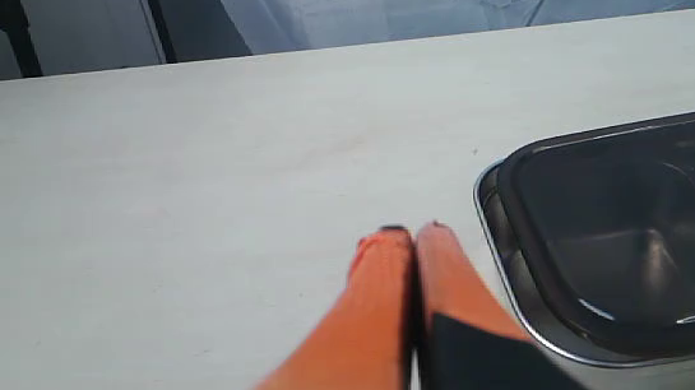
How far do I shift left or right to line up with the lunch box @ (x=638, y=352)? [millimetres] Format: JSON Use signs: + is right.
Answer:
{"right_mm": 88}
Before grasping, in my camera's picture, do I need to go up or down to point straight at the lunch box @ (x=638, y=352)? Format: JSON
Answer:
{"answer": "down"}
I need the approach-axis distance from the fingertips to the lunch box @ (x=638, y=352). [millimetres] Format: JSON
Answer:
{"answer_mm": 94}
